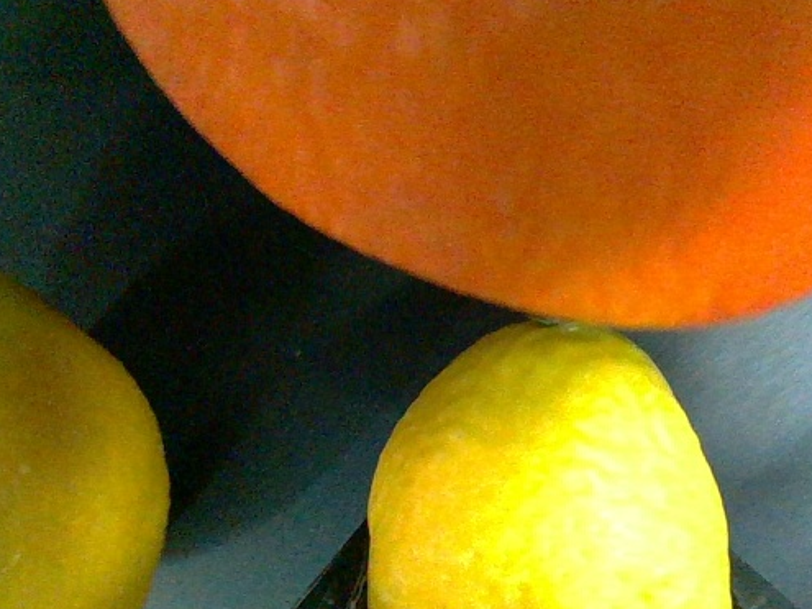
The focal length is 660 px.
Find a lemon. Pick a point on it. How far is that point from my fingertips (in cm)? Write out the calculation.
Where the fingertips would meet: pixel (522, 545), depth: about 10.0 cm
Lemon: pixel (548, 555), depth: about 6.6 cm
Forward = object depth - fingertip depth = 6.6 - 10.0 = -3.4 cm
Right of the fingertips: about 0.0 cm
Down from the fingertips: about -0.7 cm
Distance = sqrt(forward^2 + right^2 + down^2) = sqrt((-3.4)^2 + 0.0^2 + (-0.7)^2) = 3.5 cm
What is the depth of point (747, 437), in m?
0.13
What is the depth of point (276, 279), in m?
0.13
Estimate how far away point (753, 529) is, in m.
0.13
